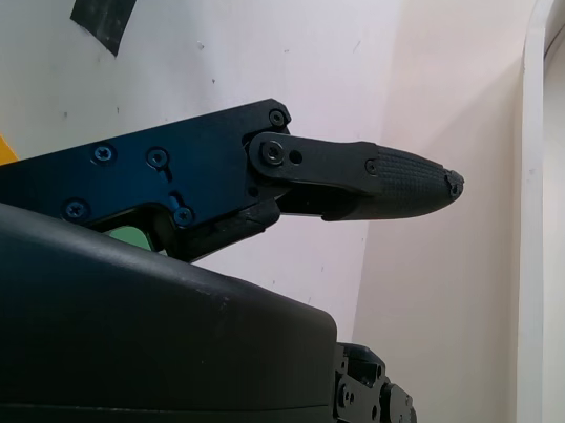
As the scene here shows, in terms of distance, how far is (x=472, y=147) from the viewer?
0.90m

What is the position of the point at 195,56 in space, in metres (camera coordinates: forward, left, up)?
(0.287, 0.059, 0.107)

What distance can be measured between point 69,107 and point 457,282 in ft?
2.54

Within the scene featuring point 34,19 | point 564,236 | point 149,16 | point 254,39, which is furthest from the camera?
point 564,236

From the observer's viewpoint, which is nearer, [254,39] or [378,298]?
[254,39]

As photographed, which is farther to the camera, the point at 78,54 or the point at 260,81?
the point at 260,81

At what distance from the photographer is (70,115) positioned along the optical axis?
0.671 feet

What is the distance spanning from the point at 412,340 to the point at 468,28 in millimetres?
732

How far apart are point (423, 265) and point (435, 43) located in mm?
519

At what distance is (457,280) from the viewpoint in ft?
2.64

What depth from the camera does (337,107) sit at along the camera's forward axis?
558mm

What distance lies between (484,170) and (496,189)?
49 millimetres

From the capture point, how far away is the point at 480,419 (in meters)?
0.73

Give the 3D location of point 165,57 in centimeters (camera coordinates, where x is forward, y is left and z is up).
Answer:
(26.1, 7.3, 9.6)

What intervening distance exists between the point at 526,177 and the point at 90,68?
73.3 cm

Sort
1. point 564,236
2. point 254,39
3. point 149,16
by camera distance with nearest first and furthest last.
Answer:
point 149,16 → point 254,39 → point 564,236

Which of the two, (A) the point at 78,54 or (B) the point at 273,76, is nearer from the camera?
(A) the point at 78,54

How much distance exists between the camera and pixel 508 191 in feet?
2.78

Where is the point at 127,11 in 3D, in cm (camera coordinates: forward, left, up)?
(23.2, 8.6, 11.1)

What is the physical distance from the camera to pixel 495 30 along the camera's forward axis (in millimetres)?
962

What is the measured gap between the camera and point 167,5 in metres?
0.26

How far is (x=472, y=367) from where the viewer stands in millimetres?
754

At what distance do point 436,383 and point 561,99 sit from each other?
71.9cm
